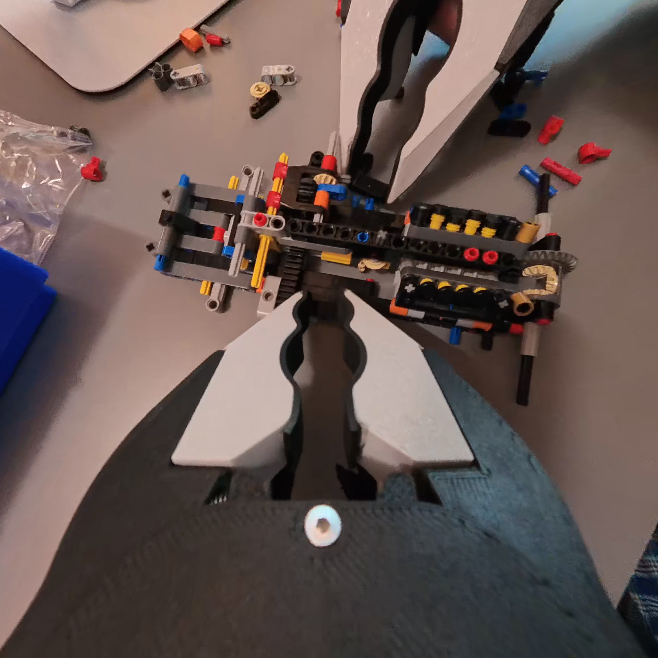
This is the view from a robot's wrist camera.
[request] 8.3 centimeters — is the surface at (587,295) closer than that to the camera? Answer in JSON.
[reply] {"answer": false}
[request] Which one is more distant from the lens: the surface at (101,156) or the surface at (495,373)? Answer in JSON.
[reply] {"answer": "surface at (101,156)"}
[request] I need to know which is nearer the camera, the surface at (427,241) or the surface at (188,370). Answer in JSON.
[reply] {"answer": "surface at (427,241)"}
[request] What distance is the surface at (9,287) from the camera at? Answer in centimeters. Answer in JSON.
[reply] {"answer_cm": 12.8}
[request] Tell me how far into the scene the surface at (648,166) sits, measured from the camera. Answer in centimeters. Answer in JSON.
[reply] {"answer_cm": 17.2}
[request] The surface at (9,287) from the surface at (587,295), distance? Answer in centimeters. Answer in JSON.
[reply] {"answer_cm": 28.2}
